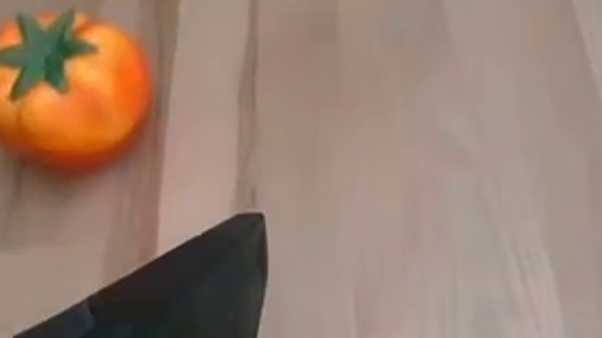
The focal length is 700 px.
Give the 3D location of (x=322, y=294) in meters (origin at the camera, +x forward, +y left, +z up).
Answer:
(0.327, -0.011, -0.058)

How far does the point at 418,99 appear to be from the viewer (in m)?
0.372

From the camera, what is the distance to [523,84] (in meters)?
0.368

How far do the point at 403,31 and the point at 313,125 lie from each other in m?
0.081

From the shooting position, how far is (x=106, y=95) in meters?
0.338

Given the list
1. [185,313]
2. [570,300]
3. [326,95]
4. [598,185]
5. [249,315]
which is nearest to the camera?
[185,313]

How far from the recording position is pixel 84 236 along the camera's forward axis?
35.8cm

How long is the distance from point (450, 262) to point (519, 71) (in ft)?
0.395

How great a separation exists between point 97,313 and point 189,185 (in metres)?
0.290

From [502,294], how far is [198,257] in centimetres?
25.2

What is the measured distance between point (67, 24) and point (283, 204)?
133 mm

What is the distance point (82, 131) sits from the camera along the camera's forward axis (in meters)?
0.339

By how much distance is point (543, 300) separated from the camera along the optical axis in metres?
0.310

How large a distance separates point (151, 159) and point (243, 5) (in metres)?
0.111

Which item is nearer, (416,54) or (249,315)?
(249,315)

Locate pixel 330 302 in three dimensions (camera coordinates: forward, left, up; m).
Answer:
(0.325, -0.015, -0.061)

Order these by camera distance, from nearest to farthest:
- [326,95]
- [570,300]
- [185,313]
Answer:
[185,313]
[570,300]
[326,95]

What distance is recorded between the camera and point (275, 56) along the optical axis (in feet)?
1.305

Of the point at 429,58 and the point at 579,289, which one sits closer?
the point at 579,289

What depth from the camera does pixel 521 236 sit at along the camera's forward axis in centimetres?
32.6

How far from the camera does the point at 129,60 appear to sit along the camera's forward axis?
13.72 inches

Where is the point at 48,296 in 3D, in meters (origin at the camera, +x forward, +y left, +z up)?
(0.345, 0.114, -0.058)

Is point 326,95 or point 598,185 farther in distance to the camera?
point 326,95
